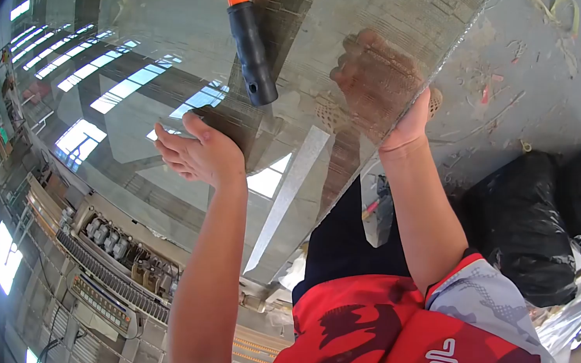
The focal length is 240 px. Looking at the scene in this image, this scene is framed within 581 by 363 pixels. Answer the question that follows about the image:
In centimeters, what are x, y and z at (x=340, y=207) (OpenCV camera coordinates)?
(13.4, 7.0, 62.9)

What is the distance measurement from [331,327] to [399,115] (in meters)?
0.29

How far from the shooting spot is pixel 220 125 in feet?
1.03

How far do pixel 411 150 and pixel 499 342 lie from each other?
0.23m

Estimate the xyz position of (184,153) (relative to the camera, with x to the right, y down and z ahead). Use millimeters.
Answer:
(-152, -40, 319)

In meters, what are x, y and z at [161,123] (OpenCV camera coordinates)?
(-0.207, -0.091, 0.334)

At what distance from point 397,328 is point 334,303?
0.641 ft

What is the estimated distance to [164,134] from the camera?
0.33m

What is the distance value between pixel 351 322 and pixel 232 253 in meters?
0.18

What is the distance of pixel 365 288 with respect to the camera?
1.350 feet

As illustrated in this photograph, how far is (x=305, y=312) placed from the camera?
1.521 feet

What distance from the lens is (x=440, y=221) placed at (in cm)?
25.3

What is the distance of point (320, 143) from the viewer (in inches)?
11.13

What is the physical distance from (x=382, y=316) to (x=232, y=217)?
0.24 meters

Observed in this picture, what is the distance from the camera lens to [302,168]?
0.31 meters

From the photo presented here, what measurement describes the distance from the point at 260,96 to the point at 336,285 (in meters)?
0.40

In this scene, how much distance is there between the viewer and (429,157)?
251 mm

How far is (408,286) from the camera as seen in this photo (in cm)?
38.9
